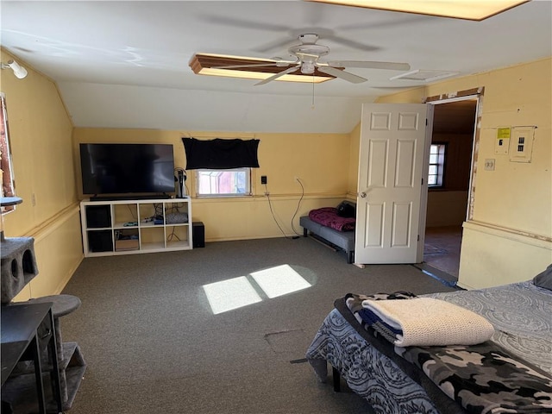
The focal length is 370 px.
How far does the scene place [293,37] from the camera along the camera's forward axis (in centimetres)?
249

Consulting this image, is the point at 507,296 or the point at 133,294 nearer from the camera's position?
the point at 507,296

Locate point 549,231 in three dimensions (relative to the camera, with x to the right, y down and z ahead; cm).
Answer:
(231, 21, 314)

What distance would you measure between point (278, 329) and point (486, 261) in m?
2.22

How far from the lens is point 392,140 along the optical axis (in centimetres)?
454

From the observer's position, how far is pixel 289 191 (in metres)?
6.18

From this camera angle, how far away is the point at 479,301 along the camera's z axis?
2320 millimetres

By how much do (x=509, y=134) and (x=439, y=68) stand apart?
2.91ft

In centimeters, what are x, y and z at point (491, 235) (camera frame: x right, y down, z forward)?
(210, 27, 363)

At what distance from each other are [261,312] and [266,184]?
295cm

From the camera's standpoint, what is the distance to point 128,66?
3.48 meters

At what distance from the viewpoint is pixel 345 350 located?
207 centimetres

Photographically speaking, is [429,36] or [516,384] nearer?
[516,384]

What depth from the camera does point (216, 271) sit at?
14.7ft

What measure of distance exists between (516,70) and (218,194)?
4129 mm

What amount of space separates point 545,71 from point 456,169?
4.30 metres

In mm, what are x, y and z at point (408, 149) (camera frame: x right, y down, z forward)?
(1623, -703, 4570)

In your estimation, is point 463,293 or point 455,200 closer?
point 463,293

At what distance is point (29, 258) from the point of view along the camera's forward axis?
2.13 meters

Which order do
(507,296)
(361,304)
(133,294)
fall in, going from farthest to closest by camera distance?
(133,294)
(507,296)
(361,304)

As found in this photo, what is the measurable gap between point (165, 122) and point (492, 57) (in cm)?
402

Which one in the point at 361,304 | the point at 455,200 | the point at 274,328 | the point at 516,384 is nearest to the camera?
the point at 516,384

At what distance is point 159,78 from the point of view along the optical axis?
13.3ft
